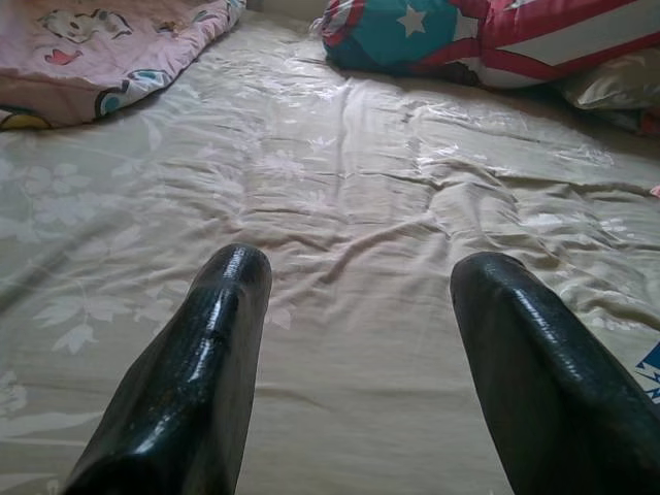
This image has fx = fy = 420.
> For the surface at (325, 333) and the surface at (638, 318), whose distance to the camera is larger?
surface at (638, 318)
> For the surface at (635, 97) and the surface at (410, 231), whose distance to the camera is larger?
surface at (635, 97)
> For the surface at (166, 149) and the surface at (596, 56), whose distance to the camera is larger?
surface at (596, 56)
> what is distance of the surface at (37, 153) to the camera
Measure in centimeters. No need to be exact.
55
